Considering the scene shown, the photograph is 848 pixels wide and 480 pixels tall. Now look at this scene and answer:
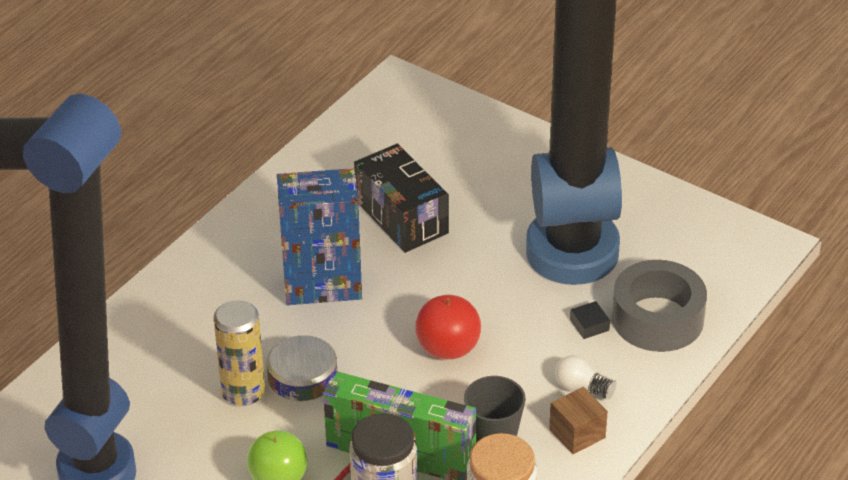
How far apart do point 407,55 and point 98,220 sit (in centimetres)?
196.6

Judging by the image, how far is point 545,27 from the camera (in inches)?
161.89

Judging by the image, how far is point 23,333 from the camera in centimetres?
350.4

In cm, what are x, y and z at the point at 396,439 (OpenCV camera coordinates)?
(-3.1, 22.2, 232.9)

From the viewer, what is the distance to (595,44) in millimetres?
2438

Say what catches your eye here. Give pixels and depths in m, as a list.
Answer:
- box (425, 415): 2.380 m
- cup (496, 405): 2.471 m

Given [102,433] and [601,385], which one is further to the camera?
[601,385]

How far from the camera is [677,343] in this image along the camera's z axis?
2.576 metres

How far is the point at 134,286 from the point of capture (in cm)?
267.5

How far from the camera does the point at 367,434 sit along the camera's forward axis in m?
2.335

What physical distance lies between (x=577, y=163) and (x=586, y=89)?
0.381 ft

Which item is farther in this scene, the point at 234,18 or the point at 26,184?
the point at 234,18

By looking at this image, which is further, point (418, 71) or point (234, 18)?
point (234, 18)

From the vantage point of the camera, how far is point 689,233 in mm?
2739

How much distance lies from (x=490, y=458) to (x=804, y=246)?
629 mm

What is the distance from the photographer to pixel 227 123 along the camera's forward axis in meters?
3.904

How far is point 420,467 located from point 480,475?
0.152m

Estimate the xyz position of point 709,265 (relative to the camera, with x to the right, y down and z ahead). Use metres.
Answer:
(0.367, 0.033, 2.694)
